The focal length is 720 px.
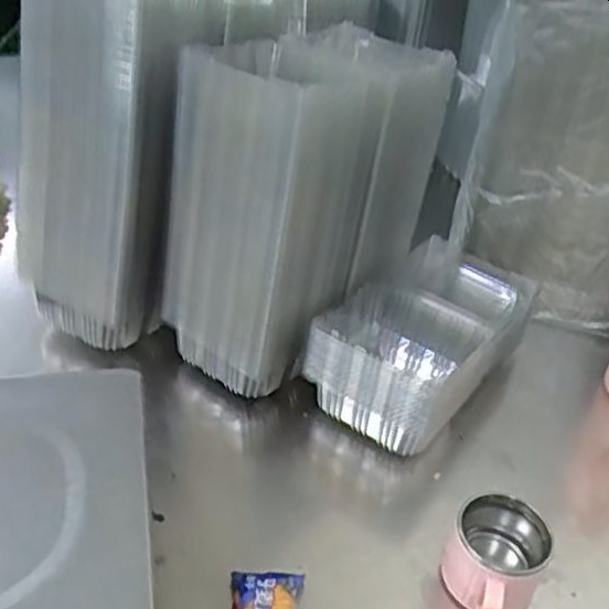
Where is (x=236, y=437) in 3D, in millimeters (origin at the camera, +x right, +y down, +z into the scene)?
(-62, 122, 661)

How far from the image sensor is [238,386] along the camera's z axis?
64.4cm

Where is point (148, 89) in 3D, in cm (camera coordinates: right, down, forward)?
(-12.9, -17.8, 59.3)

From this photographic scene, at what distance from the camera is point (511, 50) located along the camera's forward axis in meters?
0.67

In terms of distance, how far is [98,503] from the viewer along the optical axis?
0.42 meters

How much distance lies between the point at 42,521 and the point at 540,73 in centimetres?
56.1

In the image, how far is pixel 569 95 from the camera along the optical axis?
2.198 ft

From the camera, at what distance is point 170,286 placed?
2.219 ft

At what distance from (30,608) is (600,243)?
0.61 metres

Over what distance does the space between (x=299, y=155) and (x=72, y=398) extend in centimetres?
23.3

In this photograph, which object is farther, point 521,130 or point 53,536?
point 521,130

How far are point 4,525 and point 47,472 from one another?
40 millimetres

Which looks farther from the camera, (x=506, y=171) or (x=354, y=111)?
(x=506, y=171)

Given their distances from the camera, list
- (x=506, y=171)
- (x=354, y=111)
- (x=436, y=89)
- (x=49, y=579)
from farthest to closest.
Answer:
(x=506, y=171) → (x=436, y=89) → (x=354, y=111) → (x=49, y=579)

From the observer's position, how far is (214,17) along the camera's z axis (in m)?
0.61

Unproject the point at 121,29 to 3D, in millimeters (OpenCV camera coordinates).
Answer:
(-146, -220, 572)

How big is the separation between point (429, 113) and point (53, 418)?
41.6 cm

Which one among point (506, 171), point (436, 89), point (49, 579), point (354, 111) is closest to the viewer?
point (49, 579)

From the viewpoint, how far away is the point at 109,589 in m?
0.38

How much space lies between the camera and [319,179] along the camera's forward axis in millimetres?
546

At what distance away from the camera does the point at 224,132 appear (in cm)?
55.3

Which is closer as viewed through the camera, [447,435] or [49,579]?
[49,579]

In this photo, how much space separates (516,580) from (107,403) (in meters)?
0.30
